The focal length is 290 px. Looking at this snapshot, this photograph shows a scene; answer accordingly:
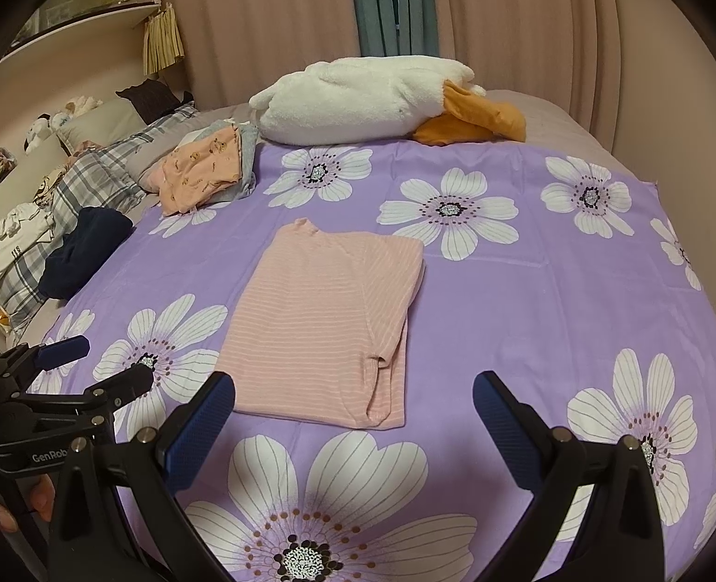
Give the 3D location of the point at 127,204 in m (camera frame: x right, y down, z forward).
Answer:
(-0.799, -0.302, 0.715)

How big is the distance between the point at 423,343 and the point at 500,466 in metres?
0.14

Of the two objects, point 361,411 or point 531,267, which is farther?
point 531,267

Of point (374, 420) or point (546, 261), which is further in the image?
point (546, 261)

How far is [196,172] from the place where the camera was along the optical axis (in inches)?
22.43

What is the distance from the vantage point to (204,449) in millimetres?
74

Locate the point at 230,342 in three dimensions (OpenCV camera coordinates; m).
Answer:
(-0.133, 0.054, 0.274)

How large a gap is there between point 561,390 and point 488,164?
16.83 inches

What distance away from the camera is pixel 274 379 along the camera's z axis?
0.824ft

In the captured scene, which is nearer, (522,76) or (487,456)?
(487,456)

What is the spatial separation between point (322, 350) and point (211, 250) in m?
0.32

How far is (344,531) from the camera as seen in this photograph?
159 millimetres

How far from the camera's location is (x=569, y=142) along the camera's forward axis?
54.8cm

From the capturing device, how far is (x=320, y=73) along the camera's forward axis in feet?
1.53

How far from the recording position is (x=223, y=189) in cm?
57.8

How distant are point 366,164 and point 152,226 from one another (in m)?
0.55

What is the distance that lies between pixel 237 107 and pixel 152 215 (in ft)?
2.88

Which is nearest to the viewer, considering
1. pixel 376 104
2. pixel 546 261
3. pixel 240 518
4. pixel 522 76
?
pixel 240 518

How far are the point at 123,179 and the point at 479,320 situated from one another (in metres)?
1.17

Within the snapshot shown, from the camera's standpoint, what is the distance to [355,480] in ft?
0.62

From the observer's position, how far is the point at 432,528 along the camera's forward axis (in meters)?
0.15

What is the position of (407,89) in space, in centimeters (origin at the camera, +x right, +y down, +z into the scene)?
(9.5, -38.5, 44.0)

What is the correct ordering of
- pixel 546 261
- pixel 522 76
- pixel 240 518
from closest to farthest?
pixel 240 518
pixel 546 261
pixel 522 76
